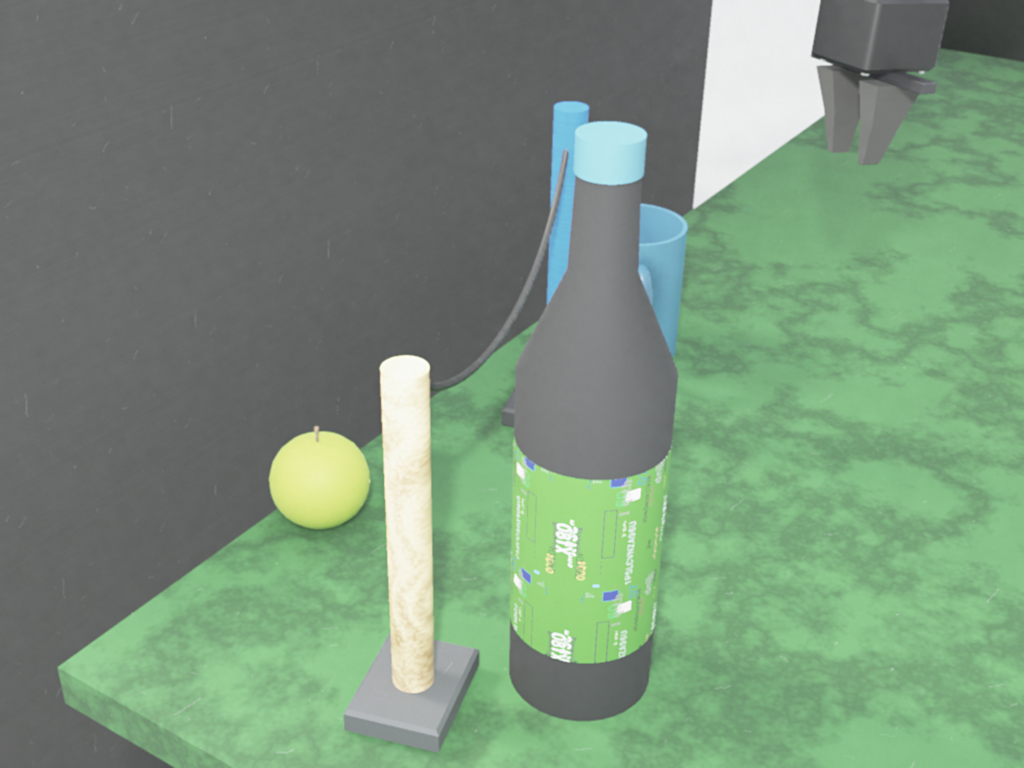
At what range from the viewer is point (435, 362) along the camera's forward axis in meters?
1.566

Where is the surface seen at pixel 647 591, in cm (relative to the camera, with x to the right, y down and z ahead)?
(6.7, 10.3, 62.7)

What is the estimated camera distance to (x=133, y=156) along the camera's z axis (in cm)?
105.8

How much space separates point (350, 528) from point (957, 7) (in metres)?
1.345

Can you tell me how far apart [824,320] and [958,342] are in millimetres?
107

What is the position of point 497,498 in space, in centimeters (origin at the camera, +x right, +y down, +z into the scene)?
(-0.9, 7.4, 82.2)

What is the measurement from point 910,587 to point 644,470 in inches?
10.09

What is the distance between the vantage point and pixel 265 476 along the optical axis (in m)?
1.339

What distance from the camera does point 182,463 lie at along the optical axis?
1221mm

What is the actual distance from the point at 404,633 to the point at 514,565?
6.4 centimetres

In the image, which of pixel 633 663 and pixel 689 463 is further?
pixel 689 463

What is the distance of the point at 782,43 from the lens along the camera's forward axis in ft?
13.511

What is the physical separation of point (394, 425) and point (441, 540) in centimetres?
22.9

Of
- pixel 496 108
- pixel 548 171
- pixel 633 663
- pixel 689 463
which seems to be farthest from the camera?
pixel 548 171

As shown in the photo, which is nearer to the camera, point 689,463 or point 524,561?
point 524,561

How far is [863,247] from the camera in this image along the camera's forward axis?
118.1cm

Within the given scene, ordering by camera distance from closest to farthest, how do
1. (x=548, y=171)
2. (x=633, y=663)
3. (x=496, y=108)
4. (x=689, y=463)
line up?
(x=633, y=663), (x=689, y=463), (x=496, y=108), (x=548, y=171)

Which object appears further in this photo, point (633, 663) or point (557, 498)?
point (633, 663)

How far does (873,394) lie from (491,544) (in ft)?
1.117

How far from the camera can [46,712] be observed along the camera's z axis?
45.68 inches

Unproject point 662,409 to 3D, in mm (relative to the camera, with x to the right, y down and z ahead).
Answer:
(68, 12, 573)

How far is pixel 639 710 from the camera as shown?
2.164ft

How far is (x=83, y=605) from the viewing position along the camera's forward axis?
116.1 centimetres
